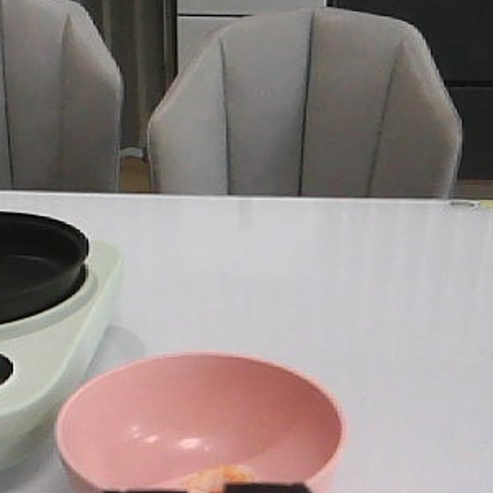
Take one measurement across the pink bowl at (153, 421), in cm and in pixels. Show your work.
True size ≈ 13.0 cm
Opposite edges: (56, 434), (342, 421)
Apparent size = √((342 − 56)² + (434 − 421)²) = 286 px
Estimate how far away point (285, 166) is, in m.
1.328
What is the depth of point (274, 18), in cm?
130.3
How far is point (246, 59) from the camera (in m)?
1.297
